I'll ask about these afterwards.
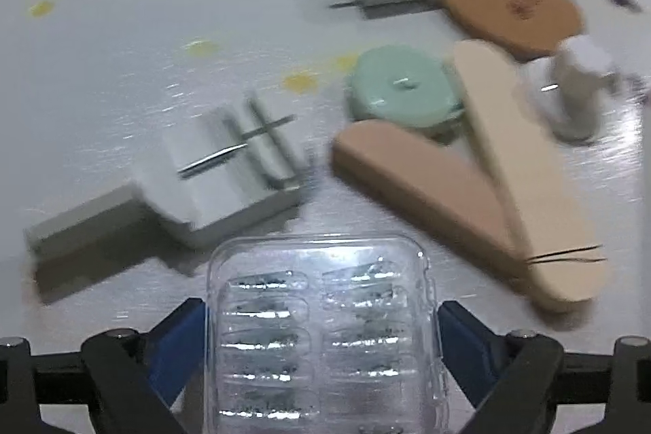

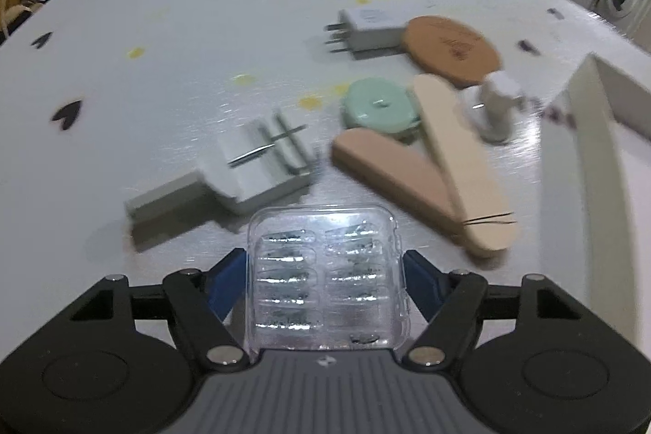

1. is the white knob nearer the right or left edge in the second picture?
right
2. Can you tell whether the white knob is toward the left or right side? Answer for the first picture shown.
right
